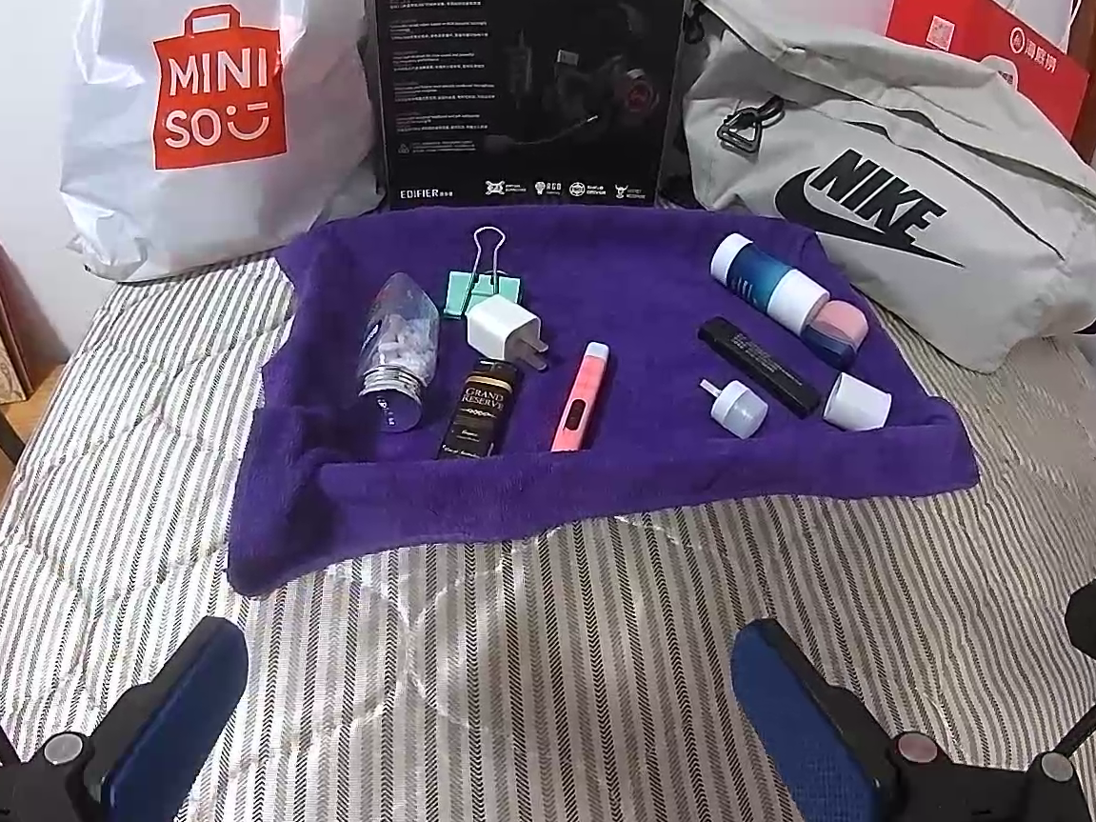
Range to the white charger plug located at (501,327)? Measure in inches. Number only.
11.3
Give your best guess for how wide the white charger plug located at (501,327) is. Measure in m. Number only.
0.039
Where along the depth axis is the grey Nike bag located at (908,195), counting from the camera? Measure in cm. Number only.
29.0
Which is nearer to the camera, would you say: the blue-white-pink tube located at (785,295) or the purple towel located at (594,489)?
purple towel
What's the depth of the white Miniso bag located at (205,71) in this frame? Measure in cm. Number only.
25.7
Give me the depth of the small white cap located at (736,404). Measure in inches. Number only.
10.4
